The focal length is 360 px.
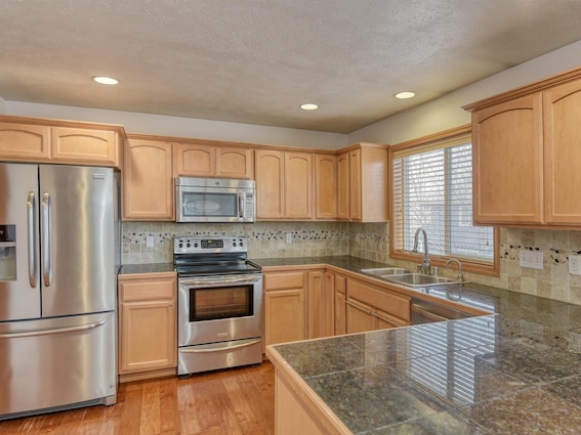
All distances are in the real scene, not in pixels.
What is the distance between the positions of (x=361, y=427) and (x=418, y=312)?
5.57 feet

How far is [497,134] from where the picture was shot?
83.1 inches

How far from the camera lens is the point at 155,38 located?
202cm

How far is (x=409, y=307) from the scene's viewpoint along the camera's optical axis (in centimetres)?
244

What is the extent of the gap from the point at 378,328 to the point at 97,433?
6.72 ft

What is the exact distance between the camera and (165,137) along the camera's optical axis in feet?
10.9

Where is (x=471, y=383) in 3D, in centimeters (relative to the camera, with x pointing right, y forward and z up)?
(52, 102, -47)

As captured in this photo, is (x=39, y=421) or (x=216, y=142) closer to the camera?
(x=39, y=421)

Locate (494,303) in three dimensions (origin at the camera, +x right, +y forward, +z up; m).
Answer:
(1.18, 2.06, -0.50)

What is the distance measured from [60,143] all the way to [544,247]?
135 inches

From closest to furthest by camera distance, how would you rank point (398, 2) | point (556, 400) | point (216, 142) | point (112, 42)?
point (556, 400) < point (398, 2) < point (112, 42) < point (216, 142)

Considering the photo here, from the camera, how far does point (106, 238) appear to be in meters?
2.65

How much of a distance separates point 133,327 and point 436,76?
3.03 meters

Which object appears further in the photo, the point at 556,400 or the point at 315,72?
the point at 315,72

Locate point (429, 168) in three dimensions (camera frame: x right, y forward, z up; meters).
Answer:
(1.22, 3.14, 0.43)

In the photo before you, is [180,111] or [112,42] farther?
[180,111]

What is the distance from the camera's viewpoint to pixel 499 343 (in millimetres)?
1383

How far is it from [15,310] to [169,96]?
6.31 feet

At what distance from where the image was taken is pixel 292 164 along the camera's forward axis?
3.83 meters

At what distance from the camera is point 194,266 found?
11.1 ft

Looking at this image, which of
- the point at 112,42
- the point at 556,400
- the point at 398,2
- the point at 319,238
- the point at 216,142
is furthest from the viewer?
the point at 319,238

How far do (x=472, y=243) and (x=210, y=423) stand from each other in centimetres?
227

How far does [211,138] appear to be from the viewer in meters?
3.79
